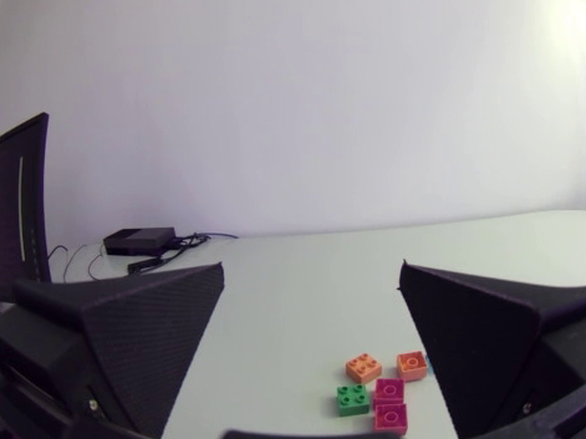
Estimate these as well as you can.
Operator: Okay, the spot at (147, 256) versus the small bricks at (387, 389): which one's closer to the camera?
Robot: The small bricks at (387, 389) is the nearer one.
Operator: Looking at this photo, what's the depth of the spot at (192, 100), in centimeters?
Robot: Roughly 75.1 cm.
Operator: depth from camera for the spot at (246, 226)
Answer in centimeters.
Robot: It's about 85.3 cm away.
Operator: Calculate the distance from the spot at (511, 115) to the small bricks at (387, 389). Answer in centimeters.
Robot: ~85.0 cm
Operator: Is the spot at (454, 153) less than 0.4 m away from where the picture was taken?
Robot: No.
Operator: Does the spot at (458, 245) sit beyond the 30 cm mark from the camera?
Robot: Yes.
